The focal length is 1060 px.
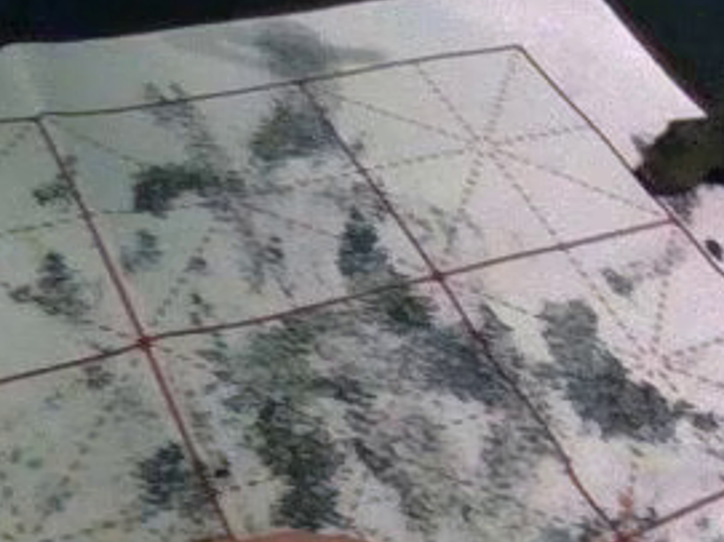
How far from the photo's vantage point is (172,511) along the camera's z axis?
0.26 m

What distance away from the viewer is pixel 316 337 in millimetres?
307

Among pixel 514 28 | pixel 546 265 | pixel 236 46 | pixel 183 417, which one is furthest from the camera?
pixel 514 28

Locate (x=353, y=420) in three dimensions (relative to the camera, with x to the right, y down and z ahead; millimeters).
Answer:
(-2, 41, 290)

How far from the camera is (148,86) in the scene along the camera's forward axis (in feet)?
1.20

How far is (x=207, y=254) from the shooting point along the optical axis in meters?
0.32

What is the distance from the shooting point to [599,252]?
36.3 centimetres

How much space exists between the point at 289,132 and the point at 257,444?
130 mm

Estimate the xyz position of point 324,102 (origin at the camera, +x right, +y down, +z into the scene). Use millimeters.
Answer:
(-14, -59, 383)

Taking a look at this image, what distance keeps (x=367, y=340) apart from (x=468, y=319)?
0.04m

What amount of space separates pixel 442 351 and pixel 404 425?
32mm

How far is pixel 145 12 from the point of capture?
395mm

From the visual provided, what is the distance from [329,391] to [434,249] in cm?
7.1

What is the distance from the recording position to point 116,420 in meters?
0.27

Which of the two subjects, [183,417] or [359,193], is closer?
[183,417]

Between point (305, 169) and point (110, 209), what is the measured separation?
0.07 metres

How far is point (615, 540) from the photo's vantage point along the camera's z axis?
0.28 metres

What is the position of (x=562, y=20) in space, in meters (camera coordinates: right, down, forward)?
(0.079, -0.100, 0.453)

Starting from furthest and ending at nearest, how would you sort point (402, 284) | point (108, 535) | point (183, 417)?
point (402, 284), point (183, 417), point (108, 535)

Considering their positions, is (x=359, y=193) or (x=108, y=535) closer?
(x=108, y=535)

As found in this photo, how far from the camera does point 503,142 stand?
1.283 ft

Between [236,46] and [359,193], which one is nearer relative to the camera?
[359,193]

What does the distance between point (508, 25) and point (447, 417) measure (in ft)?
0.66
